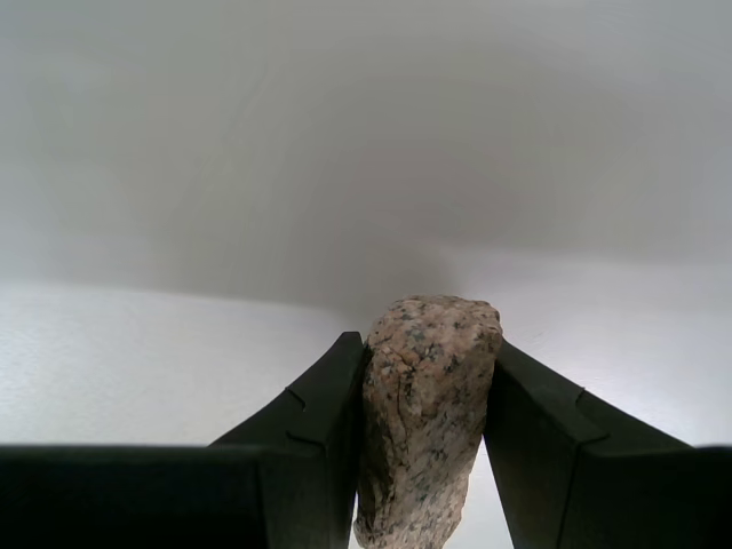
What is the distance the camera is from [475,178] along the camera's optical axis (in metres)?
0.120

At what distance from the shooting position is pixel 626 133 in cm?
11.8

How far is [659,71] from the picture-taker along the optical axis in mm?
115

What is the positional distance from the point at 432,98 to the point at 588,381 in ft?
0.318

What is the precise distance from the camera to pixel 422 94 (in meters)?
0.115

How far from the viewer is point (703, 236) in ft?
0.413

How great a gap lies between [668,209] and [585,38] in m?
0.052

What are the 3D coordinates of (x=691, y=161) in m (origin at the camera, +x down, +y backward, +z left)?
(-0.031, -0.121, -0.087)

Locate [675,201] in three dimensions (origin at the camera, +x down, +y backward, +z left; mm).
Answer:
(-21, -123, -84)

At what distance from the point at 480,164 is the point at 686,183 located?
0.058 meters

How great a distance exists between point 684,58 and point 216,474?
0.142 m

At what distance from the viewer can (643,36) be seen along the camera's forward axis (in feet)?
0.370

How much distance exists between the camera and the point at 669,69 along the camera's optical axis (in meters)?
0.115

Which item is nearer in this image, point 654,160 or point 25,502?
point 25,502

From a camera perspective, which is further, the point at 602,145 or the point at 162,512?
the point at 602,145

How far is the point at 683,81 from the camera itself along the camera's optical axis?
0.116m

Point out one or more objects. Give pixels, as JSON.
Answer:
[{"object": "rock", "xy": [426, 412]}]

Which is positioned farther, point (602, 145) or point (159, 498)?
point (602, 145)
